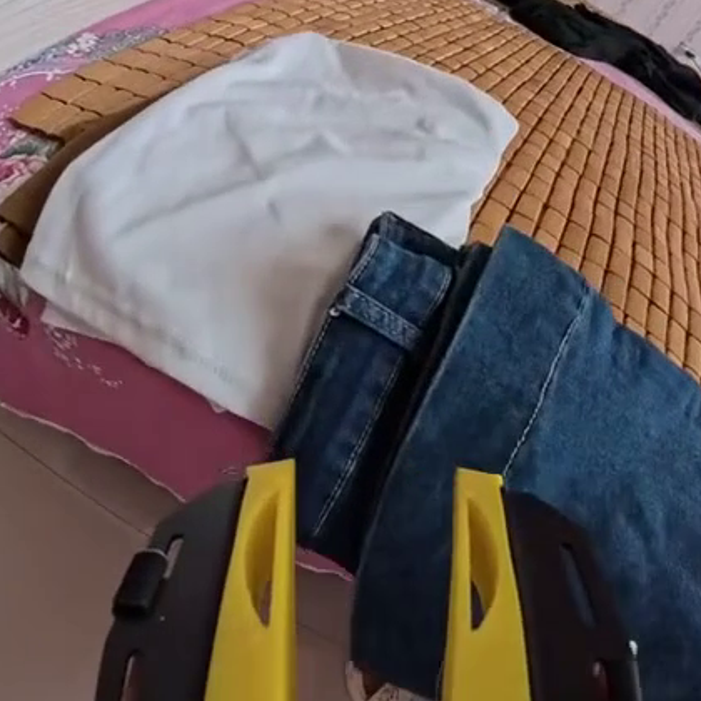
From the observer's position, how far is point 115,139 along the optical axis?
0.269 metres

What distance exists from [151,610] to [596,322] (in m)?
0.279

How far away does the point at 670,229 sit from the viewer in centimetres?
49.4

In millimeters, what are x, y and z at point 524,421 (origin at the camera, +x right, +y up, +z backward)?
(91, -35, -234)

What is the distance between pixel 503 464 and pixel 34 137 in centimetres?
44.8

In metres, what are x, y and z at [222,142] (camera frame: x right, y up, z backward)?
(-0.084, 0.140, -0.300)

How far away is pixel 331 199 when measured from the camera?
0.301 meters

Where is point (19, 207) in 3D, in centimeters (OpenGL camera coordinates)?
(-22.2, 10.8, -27.7)

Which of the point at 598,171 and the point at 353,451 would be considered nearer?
the point at 353,451

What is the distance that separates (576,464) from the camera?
23.0cm

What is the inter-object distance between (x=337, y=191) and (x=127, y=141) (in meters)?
0.137

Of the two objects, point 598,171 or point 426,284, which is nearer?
point 426,284

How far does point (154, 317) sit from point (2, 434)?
0.665 m

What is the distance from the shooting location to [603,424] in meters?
0.244

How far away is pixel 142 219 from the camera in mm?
263

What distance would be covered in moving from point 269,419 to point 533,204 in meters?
0.318

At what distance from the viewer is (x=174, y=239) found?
262mm

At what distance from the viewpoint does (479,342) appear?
0.246m

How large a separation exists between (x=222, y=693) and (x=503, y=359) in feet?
0.715

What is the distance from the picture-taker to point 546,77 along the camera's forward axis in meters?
0.672
